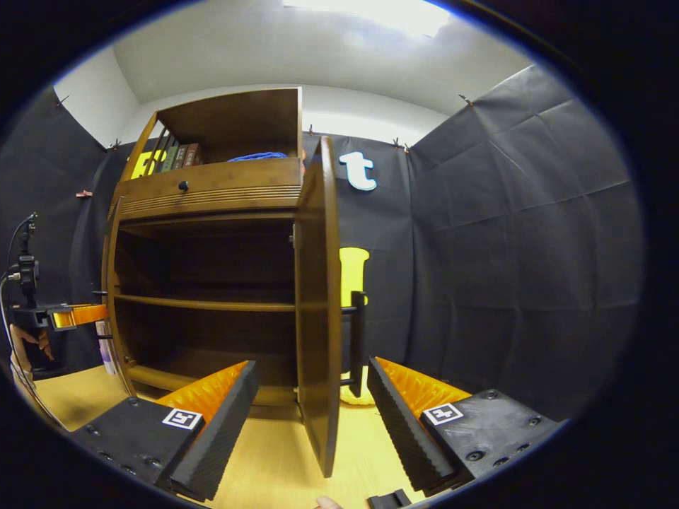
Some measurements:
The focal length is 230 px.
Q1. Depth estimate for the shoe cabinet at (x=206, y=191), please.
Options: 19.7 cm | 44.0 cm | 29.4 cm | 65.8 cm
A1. 44.0 cm

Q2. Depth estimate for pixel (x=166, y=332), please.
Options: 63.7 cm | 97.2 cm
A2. 63.7 cm

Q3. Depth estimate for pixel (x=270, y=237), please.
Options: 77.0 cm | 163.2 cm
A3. 77.0 cm

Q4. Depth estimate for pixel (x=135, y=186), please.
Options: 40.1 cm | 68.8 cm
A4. 40.1 cm

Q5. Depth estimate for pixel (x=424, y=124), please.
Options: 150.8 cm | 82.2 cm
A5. 150.8 cm

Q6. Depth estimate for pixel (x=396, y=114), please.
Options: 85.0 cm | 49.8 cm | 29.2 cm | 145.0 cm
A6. 145.0 cm

